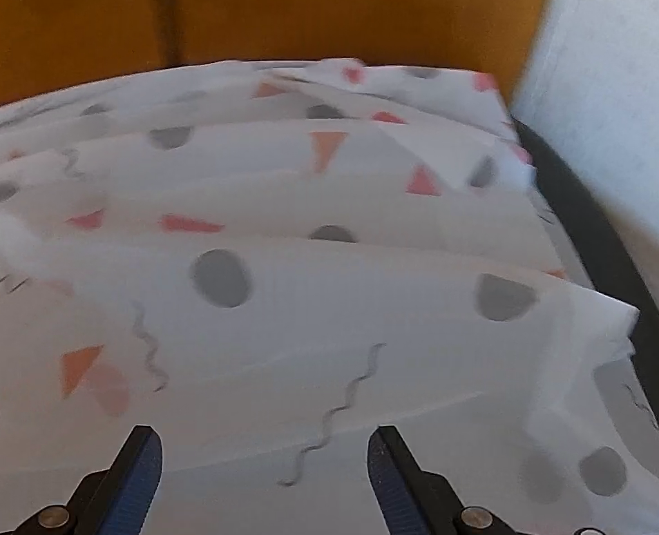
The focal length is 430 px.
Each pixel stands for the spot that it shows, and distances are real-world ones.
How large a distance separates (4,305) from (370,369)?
0.216 m

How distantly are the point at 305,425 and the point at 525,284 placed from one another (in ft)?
0.398

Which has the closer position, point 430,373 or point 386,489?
point 386,489

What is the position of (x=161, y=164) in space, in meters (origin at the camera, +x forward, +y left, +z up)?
(0.251, 0.104, 0.068)

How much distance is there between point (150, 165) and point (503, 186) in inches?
10.14

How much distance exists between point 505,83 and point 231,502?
1.610ft

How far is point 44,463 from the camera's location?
0.496ft

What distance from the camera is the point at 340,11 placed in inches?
13.12

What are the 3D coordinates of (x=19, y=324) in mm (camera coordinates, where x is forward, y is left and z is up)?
(194, 175, -28)

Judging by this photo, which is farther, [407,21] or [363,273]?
[407,21]

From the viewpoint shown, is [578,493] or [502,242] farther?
[502,242]

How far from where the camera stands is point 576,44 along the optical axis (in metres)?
0.351

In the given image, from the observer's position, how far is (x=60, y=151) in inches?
9.23

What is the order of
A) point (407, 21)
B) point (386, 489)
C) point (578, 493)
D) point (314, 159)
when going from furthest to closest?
1. point (407, 21)
2. point (314, 159)
3. point (578, 493)
4. point (386, 489)

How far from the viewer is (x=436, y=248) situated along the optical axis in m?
0.267

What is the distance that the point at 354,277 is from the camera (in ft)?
0.632

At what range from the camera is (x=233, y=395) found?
18.9 centimetres

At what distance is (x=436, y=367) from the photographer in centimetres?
19.9

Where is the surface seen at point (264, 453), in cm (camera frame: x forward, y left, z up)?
(17.5, 2.7, -8.3)

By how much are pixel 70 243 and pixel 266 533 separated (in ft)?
0.601

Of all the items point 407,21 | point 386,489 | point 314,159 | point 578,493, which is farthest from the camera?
point 407,21

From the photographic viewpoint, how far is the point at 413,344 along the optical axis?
19.7cm

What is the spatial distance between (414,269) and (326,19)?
0.271 meters
